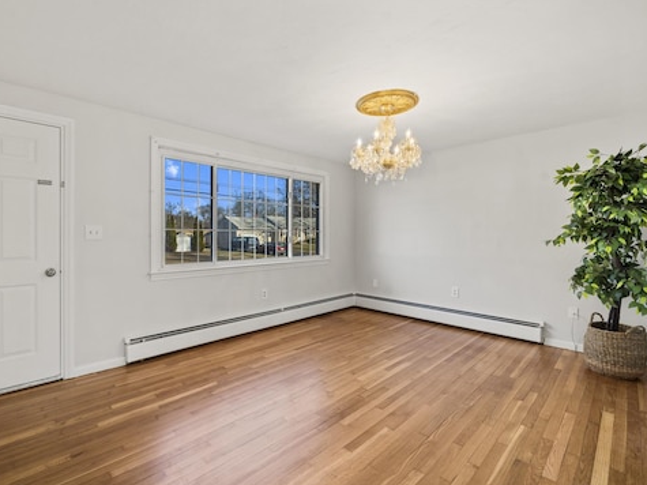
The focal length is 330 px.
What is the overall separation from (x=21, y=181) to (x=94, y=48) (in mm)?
1299

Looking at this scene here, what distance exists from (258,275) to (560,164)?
371 cm

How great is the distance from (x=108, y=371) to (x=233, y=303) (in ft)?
4.86

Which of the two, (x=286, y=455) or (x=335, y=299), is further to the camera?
(x=335, y=299)

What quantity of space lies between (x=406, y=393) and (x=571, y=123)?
3.27 m

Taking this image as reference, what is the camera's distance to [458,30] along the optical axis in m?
1.97

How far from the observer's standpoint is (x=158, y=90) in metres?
2.64

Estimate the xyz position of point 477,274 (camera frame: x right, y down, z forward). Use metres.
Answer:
(1.96, 0.42, 4.50)

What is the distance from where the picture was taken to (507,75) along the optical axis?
100 inches

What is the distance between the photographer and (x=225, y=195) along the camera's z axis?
4.02 m

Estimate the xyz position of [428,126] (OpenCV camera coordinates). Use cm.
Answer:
(110, -125, 369)

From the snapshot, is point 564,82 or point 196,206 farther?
point 196,206

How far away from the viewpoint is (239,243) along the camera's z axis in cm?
421

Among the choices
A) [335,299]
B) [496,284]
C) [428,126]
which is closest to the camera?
[428,126]

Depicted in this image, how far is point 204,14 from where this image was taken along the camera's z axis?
1743mm

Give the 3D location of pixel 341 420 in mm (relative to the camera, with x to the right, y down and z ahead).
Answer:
(107, 1206, 2274)

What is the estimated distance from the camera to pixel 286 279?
4.72m

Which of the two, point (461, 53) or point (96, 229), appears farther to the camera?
point (96, 229)

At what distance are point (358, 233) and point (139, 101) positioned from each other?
12.6ft

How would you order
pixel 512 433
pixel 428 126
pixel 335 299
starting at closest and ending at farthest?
1. pixel 512 433
2. pixel 428 126
3. pixel 335 299

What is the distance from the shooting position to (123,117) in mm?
3048

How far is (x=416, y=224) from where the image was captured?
505 centimetres

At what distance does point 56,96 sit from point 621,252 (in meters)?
4.97
